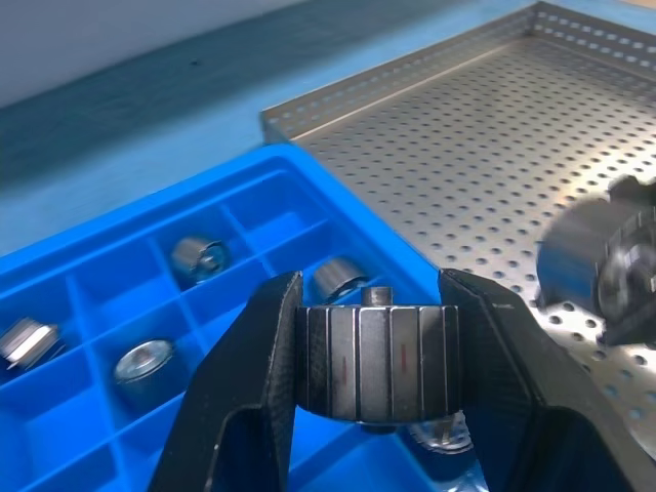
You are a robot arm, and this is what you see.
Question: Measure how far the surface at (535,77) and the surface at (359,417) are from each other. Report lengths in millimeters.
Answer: About 468 mm.

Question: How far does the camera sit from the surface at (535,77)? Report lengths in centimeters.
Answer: Maybe 43.0 cm.

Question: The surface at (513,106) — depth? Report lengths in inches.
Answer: It's roughly 15.6 in from the lens.

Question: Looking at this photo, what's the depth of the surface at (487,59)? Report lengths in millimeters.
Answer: Approximately 464 mm.

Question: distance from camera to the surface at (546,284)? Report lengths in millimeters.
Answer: About 177 mm from the camera.

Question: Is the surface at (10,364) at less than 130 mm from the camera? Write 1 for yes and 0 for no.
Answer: 0

